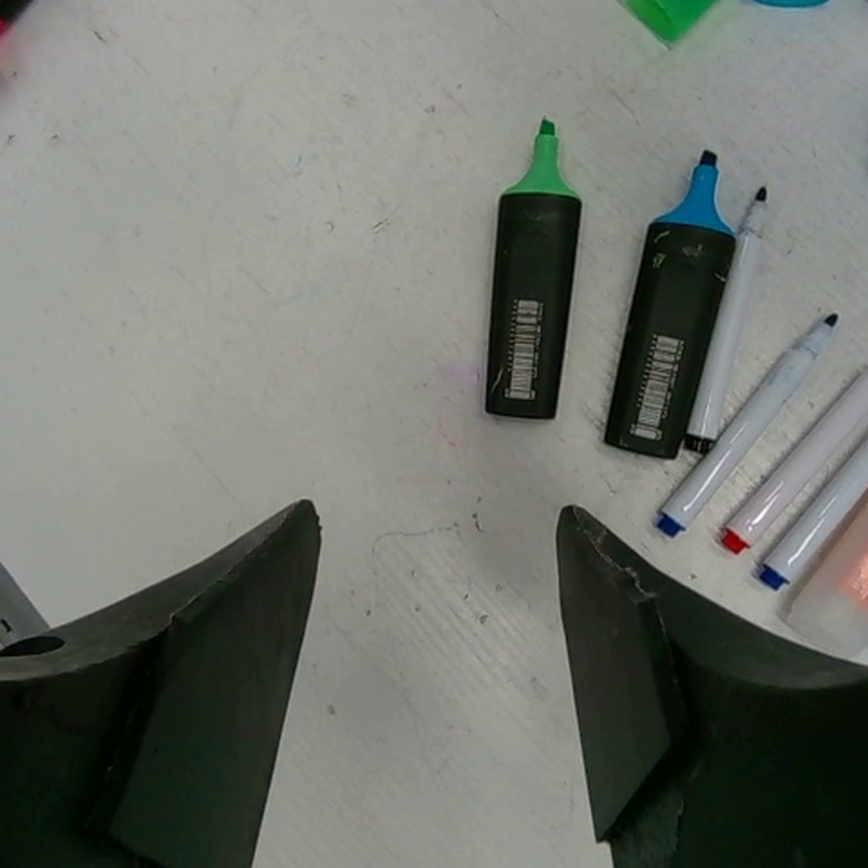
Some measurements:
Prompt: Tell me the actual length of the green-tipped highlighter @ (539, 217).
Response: Roughly 3.9 inches at its longest.

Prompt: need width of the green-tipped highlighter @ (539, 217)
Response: Approximately 1.0 inches.

